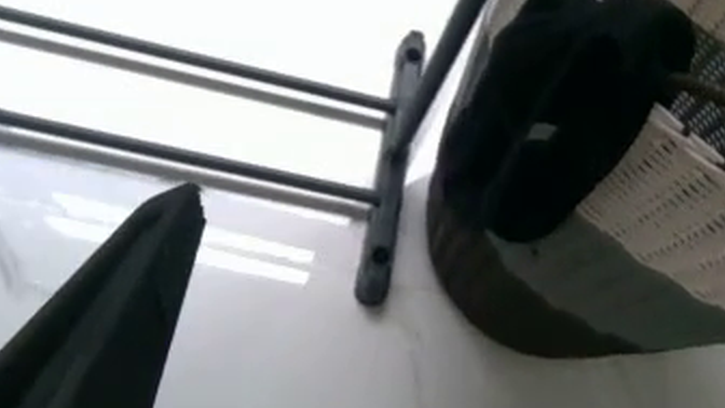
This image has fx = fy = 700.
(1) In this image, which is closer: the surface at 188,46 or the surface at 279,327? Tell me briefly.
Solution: Going with the surface at 279,327.
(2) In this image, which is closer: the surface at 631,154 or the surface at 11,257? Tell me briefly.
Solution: Going with the surface at 631,154.
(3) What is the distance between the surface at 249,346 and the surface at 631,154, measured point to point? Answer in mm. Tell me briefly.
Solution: Looks like 497mm.
